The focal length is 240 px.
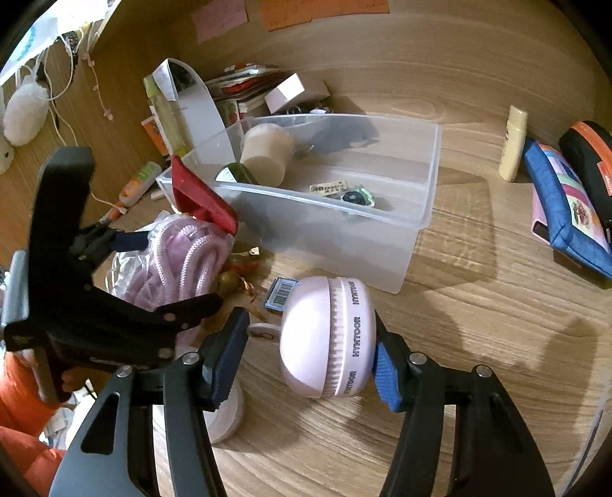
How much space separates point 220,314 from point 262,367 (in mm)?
59

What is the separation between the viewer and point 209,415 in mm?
98

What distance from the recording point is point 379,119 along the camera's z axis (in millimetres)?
207

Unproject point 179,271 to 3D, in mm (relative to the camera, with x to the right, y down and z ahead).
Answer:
(-99, 15, 171)

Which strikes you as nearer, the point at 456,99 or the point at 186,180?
the point at 186,180

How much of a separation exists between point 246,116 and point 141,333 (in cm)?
32.5

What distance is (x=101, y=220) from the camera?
1.145 ft

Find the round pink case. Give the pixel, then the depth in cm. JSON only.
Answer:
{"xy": [325, 337], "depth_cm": 8.6}

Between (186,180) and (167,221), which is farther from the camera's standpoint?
(167,221)

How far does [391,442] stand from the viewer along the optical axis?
0.09 m

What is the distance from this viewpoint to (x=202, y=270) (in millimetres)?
175

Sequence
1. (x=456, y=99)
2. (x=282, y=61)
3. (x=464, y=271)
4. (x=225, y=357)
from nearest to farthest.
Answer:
1. (x=225, y=357)
2. (x=464, y=271)
3. (x=456, y=99)
4. (x=282, y=61)

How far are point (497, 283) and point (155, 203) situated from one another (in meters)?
0.48

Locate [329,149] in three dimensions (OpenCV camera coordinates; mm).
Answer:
(32, -130, 273)

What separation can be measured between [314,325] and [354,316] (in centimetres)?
1.6

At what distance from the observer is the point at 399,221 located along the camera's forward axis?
0.11 meters

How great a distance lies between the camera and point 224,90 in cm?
26.5

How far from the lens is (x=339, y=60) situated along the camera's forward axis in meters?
0.27
